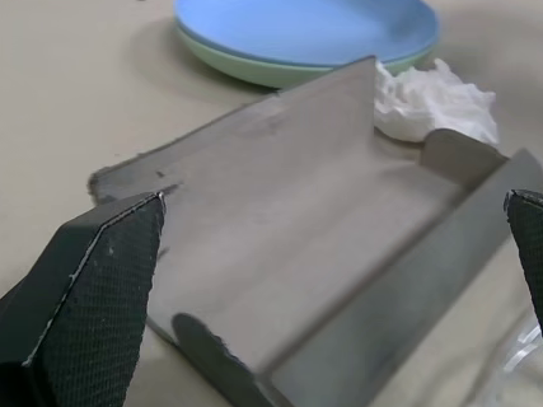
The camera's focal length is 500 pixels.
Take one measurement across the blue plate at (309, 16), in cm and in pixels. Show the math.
Real size ~ 19.4 cm
Endpoints: (175, 9), (438, 23)
Size in pixels = sqrt((438 - 175)**2 + (23 - 9)**2) = 263 px
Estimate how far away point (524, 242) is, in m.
0.096
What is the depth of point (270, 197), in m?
0.220
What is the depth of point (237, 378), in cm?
12.9
